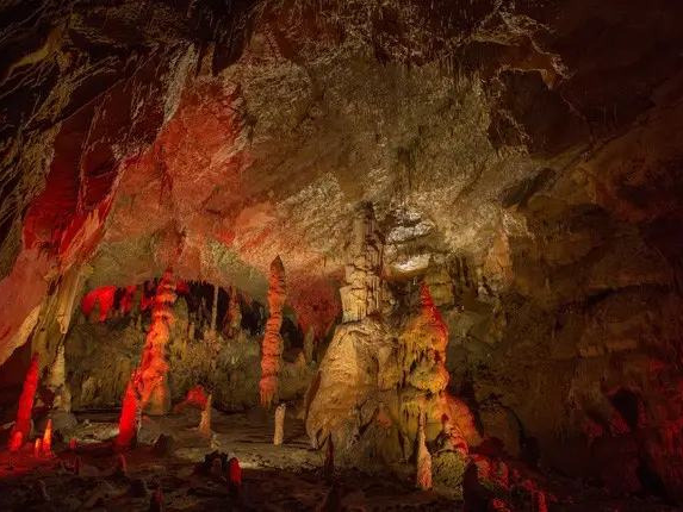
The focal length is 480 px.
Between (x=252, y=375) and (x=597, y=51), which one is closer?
(x=597, y=51)

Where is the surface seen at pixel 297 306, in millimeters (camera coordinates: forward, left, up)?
(18948, 1719, -1995)

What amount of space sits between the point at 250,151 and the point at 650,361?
9.79m

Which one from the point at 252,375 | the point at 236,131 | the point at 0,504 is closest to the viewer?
the point at 0,504

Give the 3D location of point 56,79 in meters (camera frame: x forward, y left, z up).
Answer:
(4.06, 2.35, 1.46)

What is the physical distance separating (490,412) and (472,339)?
2.69 metres

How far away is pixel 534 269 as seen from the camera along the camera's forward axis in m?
13.3

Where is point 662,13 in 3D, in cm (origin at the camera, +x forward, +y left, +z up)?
(695, -476, 360)

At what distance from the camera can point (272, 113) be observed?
9.98 metres

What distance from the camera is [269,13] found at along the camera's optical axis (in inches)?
290

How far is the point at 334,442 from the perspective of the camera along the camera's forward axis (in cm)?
1129

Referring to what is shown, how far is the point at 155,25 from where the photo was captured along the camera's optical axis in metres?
5.52

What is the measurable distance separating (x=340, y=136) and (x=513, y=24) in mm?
4427

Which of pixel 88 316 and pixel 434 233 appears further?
pixel 88 316

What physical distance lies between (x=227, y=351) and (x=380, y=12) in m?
16.0

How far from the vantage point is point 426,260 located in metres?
15.6

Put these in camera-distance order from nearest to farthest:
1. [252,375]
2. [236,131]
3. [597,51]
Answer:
[597,51]
[236,131]
[252,375]

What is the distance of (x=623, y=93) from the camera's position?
27.6 ft

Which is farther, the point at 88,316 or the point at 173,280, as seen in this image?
the point at 88,316

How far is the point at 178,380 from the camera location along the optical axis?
19.2m

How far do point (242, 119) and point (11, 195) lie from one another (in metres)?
6.23

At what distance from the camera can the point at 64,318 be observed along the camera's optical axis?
44.0 feet

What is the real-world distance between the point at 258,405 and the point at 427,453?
10589 mm
